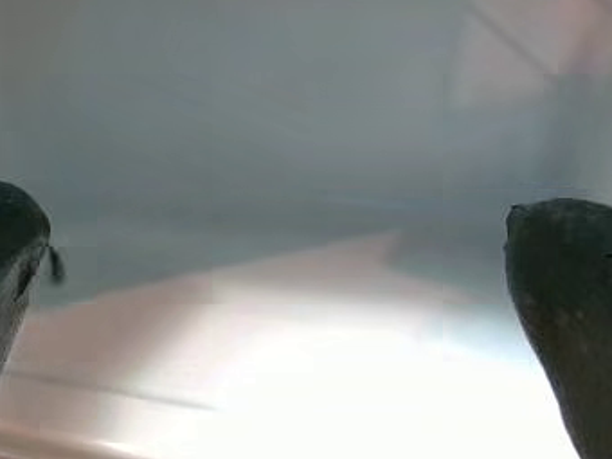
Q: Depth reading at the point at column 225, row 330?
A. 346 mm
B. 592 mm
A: A
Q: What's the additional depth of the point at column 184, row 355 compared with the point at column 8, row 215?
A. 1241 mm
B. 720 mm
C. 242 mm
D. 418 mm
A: C
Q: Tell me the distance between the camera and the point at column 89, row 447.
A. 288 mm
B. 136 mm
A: A
